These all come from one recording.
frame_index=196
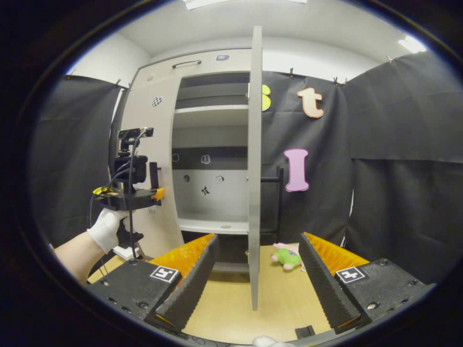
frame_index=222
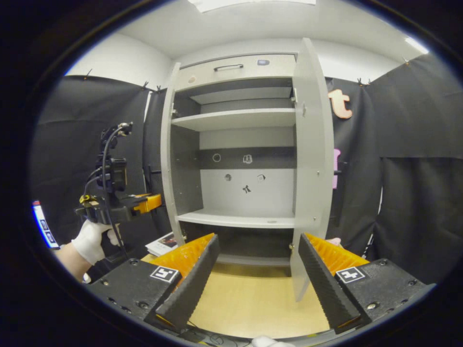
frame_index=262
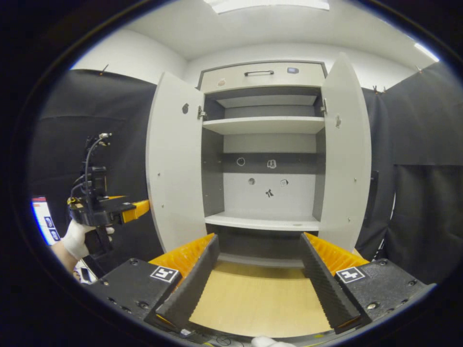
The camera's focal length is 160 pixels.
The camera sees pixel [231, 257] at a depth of 67.3 centimeters.
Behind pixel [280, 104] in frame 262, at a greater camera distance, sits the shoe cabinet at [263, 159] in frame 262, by 13.2 centimeters.
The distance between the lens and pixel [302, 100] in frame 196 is 89.9 centimeters.
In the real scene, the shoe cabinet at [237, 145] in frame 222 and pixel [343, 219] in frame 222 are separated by 98.9 centimeters, point to point.
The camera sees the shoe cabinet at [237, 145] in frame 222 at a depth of 83.1 centimeters.
